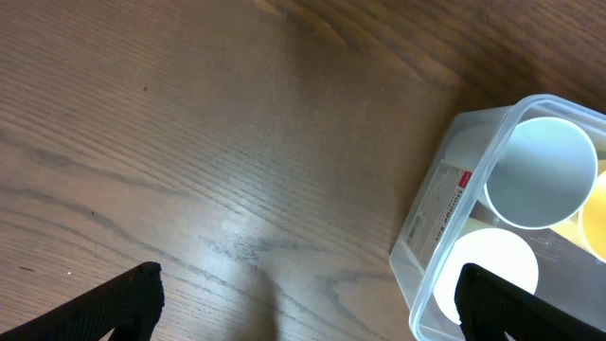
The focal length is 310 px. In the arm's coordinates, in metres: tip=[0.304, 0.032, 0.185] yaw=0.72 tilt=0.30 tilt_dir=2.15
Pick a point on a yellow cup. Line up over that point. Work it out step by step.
Yellow cup: at (581, 230)
Spot straight below the gripper: (295, 173)
Error right in the image ≈ 0.202 m
Error up in the image ≈ -0.026 m
Image right, in the arm's axes = (cos(yaw), sin(yaw)) = (cos(0.72), sin(0.72)) = (0.752, 0.659)
Image up, in the arm's axes = (-sin(yaw), cos(yaw)) = (-0.659, 0.752)
Move = error right × image right + error up × image up = 0.202 × (0.752, 0.659) + (-0.026) × (-0.659, 0.752) = (0.169, 0.114) m
Goal = tip + move = (0.304, 0.032) + (0.169, 0.114) = (0.473, 0.146) m
Length of the move = √(0.169² + 0.114²) = 0.204 m
Lined up before moving (within 0.02 m)? 0.204 ≥ 0.02, so no
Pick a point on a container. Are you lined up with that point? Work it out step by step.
Container: at (571, 283)
Spot straight below the gripper: (295, 173)
Error right in the image ≈ 0.287 m
Error up in the image ≈ -0.115 m
Image right, in the arm's axes = (cos(yaw), sin(yaw)) = (cos(0.72), sin(0.72)) = (0.752, 0.659)
Image up, in the arm's axes = (-sin(yaw), cos(yaw)) = (-0.659, 0.752)
Move = error right × image right + error up × image up = 0.287 × (0.752, 0.659) + (-0.115) × (-0.659, 0.752) = (0.292, 0.103) m
Goal = tip + move = (0.304, 0.032) + (0.292, 0.103) = (0.596, 0.135) m
Length of the move = √(0.292² + 0.103²) = 0.310 m
Lined up (within 0.02 m)? 0.310 ≥ 0.02, so no
